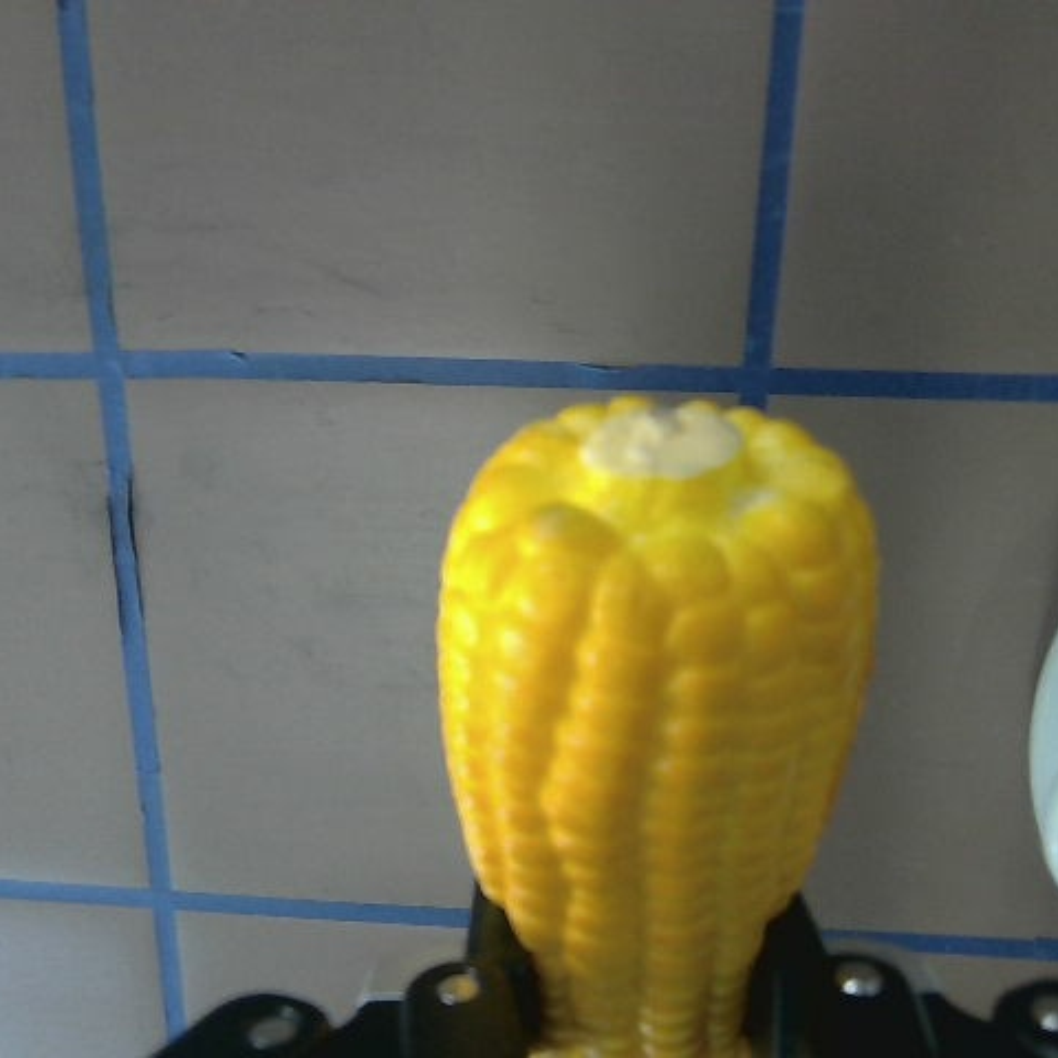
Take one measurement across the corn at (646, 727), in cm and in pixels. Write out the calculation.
Physical size: about 4.8 cm
Edge pixels: (441, 718), (852, 737)
Size in the image = sqrt((852 - 441)^2 + (737 - 718)^2) = 411 px
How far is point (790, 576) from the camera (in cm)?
10.0
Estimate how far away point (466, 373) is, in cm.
37.2
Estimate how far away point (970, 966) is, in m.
0.433
